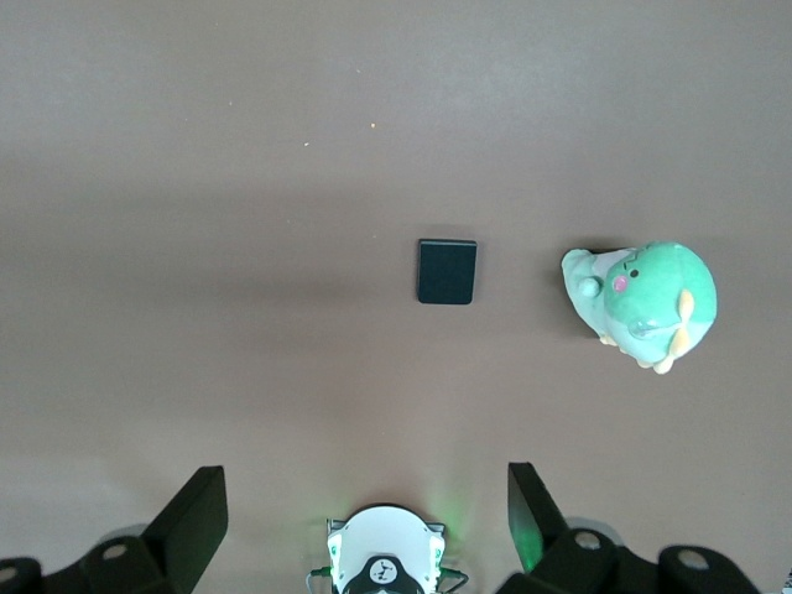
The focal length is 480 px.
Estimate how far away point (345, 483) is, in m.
0.74
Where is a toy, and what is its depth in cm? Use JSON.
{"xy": [647, 297], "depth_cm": 45.6}
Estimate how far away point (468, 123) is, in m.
0.56
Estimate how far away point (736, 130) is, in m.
0.56
